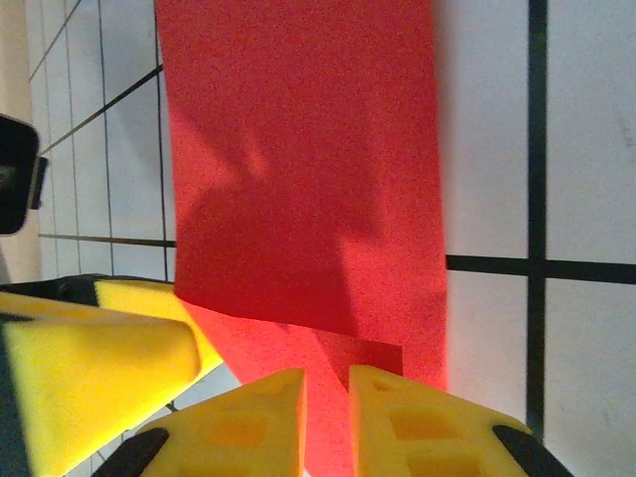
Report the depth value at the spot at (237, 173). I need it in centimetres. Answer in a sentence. The depth of the spot at (237, 173) is 14.2 centimetres.
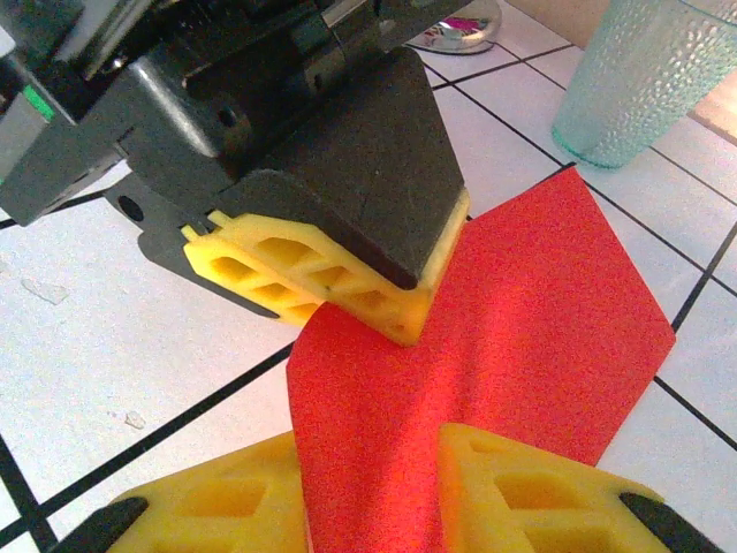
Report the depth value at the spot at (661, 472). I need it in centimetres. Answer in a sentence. The depth of the spot at (661, 472) is 16.8 centimetres.
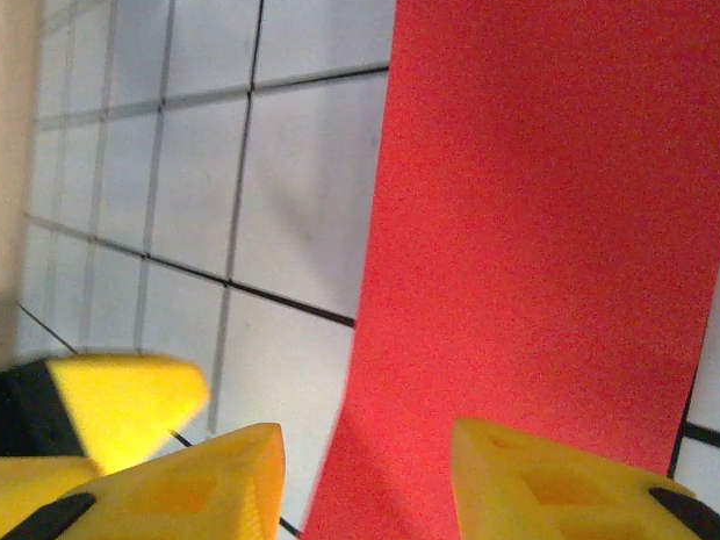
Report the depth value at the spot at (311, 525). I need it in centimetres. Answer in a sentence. The depth of the spot at (311, 525) is 17.9 centimetres.
